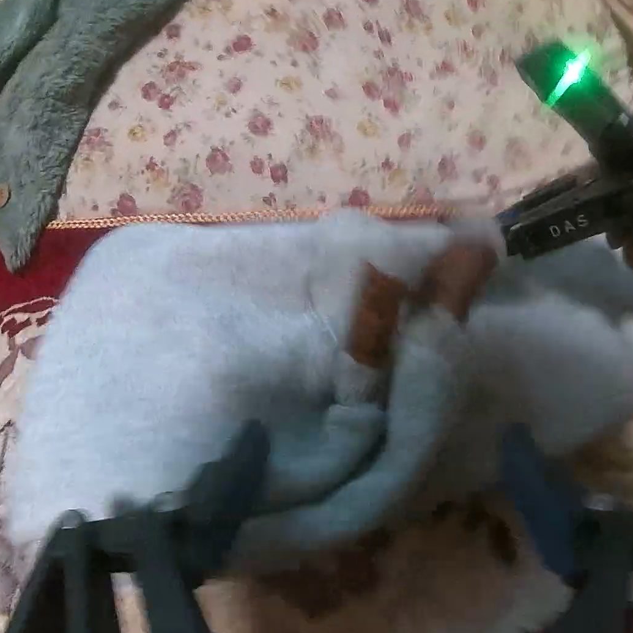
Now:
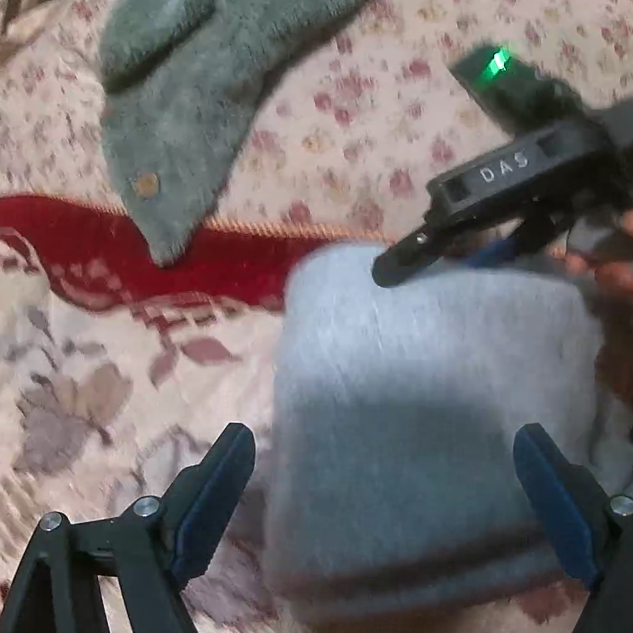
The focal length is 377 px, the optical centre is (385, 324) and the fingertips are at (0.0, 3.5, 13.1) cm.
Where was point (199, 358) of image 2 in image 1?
[29, 354]
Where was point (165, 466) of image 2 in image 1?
out of view
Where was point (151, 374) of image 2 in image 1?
out of view
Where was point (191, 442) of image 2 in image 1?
[15, 433]
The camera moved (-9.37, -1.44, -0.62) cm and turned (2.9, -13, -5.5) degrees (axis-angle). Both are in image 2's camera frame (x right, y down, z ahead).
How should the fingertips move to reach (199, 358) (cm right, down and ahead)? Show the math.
Same point in image 1: (29, 354)
Lens distortion: too large to triangulate
Depth: about 27.6 cm
Right of the camera: about -15.0 cm
Down from the camera: about 2.7 cm
From the fingertips = (right, down, depth) - fingertips = (-15.0, 2.7, 27.6) - (0.0, 3.5, 13.1) = (-15.0, -0.8, 14.5) cm
Would closing now pinch that exact spot? no
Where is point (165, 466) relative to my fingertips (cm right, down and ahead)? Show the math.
Same point in image 1: out of view, so can't triangulate
Depth: about 19.1 cm
Right of the camera: about -13.5 cm
Down from the camera: about 8.7 cm
From the fingertips = (right, down, depth) - fingertips = (-13.5, 8.7, 19.1) - (0.0, 3.5, 13.1) = (-13.5, 5.2, 6.0) cm
Would closing now pinch that exact spot? no
